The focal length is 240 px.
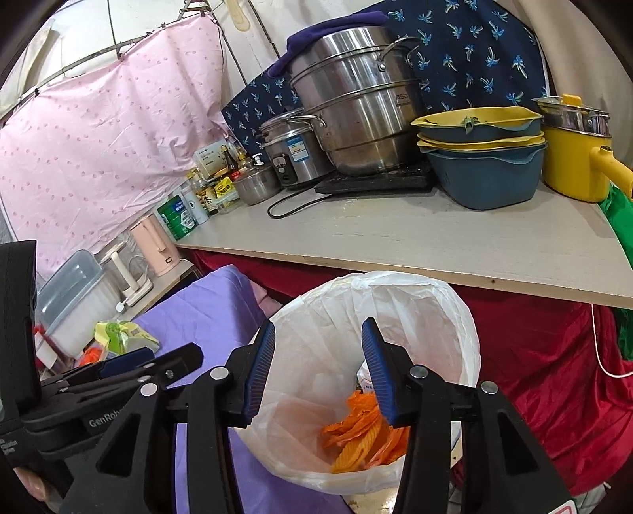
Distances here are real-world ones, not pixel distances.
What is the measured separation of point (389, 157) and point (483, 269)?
1.042 ft

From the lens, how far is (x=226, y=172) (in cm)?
113.4

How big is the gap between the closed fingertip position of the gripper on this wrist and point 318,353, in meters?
0.237

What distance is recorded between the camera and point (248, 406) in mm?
67

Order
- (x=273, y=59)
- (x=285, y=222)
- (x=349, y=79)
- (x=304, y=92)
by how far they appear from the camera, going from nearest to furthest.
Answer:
(x=349, y=79) → (x=304, y=92) → (x=285, y=222) → (x=273, y=59)

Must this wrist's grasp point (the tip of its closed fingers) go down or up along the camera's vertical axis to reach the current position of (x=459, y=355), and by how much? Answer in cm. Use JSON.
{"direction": "down", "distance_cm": 4.1}

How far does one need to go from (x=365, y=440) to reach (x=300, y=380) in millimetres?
132

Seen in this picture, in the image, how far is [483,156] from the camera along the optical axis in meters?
0.240

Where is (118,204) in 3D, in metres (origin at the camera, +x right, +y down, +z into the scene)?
(-0.903, -0.278, 0.810)

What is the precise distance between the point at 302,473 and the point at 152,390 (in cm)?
14.2

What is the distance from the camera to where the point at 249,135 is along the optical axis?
3.728ft

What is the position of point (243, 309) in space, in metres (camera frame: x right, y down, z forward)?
(-0.146, 0.085, 0.459)

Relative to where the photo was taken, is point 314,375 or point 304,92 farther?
point 304,92

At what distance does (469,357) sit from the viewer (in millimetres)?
155

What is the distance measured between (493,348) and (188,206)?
120.3 centimetres

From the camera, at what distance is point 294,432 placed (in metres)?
0.246

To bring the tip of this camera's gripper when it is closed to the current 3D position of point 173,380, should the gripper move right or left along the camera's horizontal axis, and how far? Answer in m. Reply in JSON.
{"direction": "left", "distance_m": 0.088}

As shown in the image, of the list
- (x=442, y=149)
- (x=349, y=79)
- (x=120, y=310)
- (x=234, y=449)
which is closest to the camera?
(x=234, y=449)

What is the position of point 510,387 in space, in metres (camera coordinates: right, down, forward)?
(0.443, 0.281, 0.383)

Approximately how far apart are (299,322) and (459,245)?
0.231 m

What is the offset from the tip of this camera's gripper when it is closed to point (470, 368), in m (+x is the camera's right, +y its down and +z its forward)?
(0.113, 0.041, 0.018)

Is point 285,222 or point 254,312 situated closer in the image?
point 254,312

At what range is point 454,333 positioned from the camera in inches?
7.59

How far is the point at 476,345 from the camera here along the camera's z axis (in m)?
0.162

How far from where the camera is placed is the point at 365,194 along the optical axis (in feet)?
1.718

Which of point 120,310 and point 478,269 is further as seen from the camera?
point 120,310

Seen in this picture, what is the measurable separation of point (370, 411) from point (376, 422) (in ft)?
0.064
